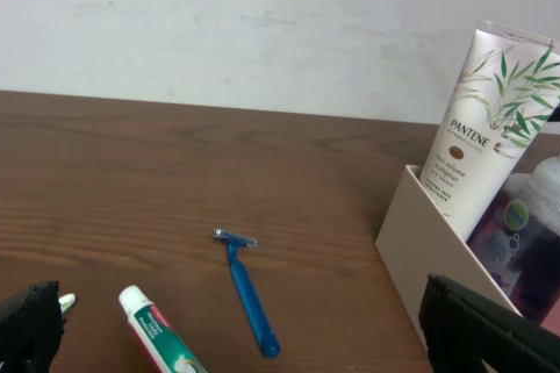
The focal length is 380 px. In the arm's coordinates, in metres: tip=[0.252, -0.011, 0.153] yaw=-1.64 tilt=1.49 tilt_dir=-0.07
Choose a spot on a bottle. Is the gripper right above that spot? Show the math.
Bottle: pixel (537, 235)
Going straight down, the gripper lands: below the image
Offset right in the image ~ 0.217 m
Offset up in the image ~ 0.131 m
Image right, in the arm's axes = (cos(yaw), sin(yaw)) = (cos(-1.64), sin(-1.64)) = (-0.069, -0.998)
Image up, in the arm's axes = (-sin(yaw), cos(yaw)) = (0.998, -0.069)
Move = offset right * image right + offset up * image up = 0.217 * (-0.069, -0.998) + 0.131 * (0.998, -0.069) = (0.116, -0.226) m
New position = tip + move = (0.252, -0.011) + (0.116, -0.226) = (0.368, -0.237) m
Length of the move = sqrt(0.116**2 + (-0.226)**2) = 0.254 m
Lined up (within 0.02 m)? 0.254 >= 0.02, so no
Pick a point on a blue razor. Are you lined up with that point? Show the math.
Blue razor: pixel (235, 241)
Going straight down, the gripper lands: below the image
Offset right in the image ~ 0.020 m
Offset up in the image ~ 0.201 m
Image right, in the arm's axes = (cos(yaw), sin(yaw)) = (cos(-1.64), sin(-1.64)) = (-0.069, -0.998)
Image up, in the arm's axes = (-sin(yaw), cos(yaw)) = (0.998, -0.069)
Move = offset right * image right + offset up * image up = 0.020 * (-0.069, -0.998) + 0.201 * (0.998, -0.069) = (0.199, -0.034) m
New position = tip + move = (0.252, -0.011) + (0.199, -0.034) = (0.451, -0.045) m
Length of the move = sqrt(0.199**2 + (-0.034)**2) = 0.202 m
Lined up (within 0.02 m)? 0.202 >= 0.02, so no
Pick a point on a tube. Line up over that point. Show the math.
Tube: pixel (522, 70)
Going straight down, the gripper lands: below the image
Offset right in the image ~ 0.177 m
Offset up in the image ~ 0.168 m
Image right, in the arm's axes = (cos(yaw), sin(yaw)) = (cos(-1.64), sin(-1.64)) = (-0.069, -0.998)
Image up, in the arm's axes = (-sin(yaw), cos(yaw)) = (0.998, -0.069)
Move = offset right * image right + offset up * image up = 0.177 * (-0.069, -0.998) + 0.168 * (0.998, -0.069) = (0.155, -0.188) m
New position = tip + move = (0.252, -0.011) + (0.155, -0.188) = (0.407, -0.199) m
Length of the move = sqrt(0.155**2 + (-0.188)**2) = 0.244 m
Lined up before the move (within 0.02 m)? 0.244 >= 0.02, so no
